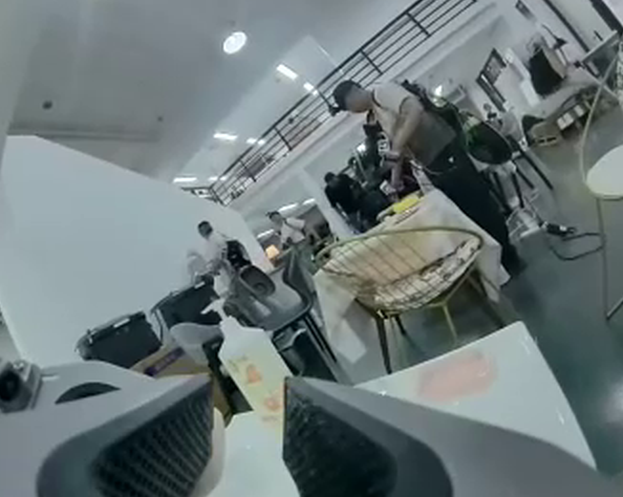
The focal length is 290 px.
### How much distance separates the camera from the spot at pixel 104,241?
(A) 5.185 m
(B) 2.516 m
B

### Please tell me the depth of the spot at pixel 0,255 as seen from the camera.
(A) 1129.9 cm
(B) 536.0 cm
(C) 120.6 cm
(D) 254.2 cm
C

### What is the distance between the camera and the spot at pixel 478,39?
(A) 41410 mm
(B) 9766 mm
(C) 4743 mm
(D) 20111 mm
C

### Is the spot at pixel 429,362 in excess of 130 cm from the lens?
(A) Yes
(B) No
B

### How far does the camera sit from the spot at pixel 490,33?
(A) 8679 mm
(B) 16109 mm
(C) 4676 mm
C

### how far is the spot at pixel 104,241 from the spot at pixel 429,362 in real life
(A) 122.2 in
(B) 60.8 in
A

